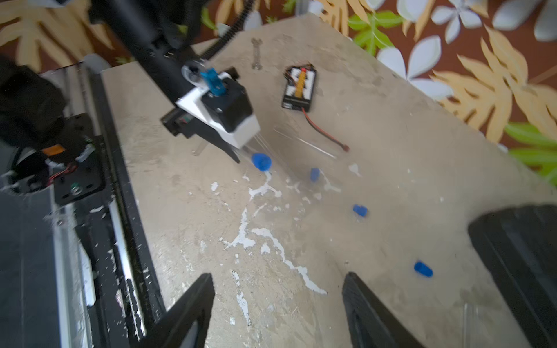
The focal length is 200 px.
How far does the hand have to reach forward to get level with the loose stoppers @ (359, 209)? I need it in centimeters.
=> about 21.4 centimeters
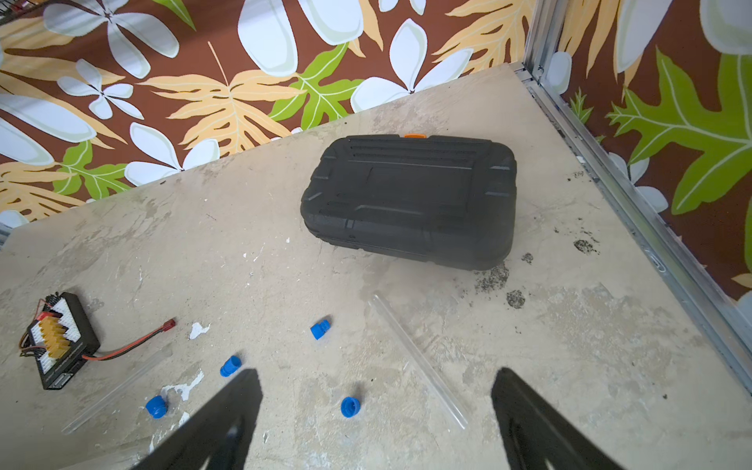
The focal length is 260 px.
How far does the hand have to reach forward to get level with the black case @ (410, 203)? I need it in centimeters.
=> about 20.9 centimeters
